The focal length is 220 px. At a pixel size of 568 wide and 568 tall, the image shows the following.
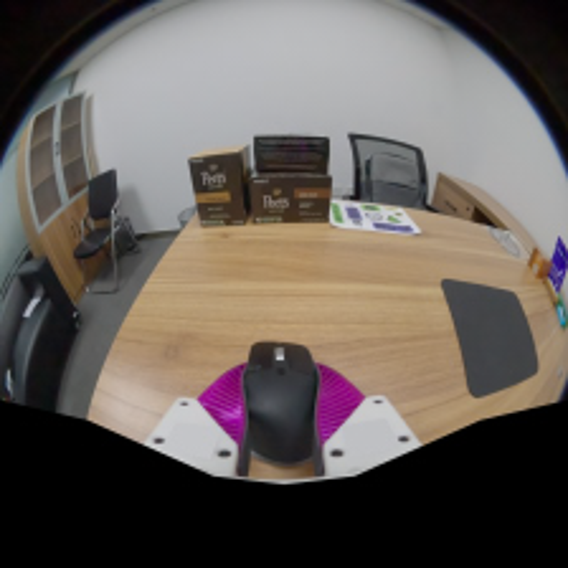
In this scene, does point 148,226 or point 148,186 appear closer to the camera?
point 148,186

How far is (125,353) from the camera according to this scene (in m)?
0.210

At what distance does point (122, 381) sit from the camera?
18.2cm

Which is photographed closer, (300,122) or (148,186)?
(300,122)

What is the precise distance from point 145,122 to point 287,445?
6.596 ft

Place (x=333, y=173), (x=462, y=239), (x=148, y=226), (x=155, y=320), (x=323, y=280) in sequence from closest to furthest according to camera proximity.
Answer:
(x=155, y=320), (x=323, y=280), (x=462, y=239), (x=333, y=173), (x=148, y=226)

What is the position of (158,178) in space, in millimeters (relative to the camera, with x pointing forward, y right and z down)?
(1464, -1039, -861)

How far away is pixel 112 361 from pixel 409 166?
1.124 metres

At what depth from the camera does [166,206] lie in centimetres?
164.1

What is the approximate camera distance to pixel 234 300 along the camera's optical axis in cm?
27.6

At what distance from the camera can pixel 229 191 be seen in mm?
365

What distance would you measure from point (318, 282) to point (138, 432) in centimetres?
28.9

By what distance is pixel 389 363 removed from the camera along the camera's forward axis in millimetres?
206

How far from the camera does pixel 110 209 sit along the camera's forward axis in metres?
1.212

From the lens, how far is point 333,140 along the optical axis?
1.283 metres

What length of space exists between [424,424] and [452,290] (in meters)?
0.222

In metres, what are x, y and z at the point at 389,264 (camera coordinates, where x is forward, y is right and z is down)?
(0.324, 0.166, -0.029)

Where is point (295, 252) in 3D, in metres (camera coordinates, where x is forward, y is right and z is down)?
(0.348, 0.017, -0.048)

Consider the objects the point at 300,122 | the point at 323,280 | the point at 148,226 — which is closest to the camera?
the point at 323,280

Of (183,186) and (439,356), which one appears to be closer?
(439,356)

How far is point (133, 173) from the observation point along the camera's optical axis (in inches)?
55.04

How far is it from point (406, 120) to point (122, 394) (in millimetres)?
1908

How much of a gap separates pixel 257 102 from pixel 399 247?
1422 millimetres
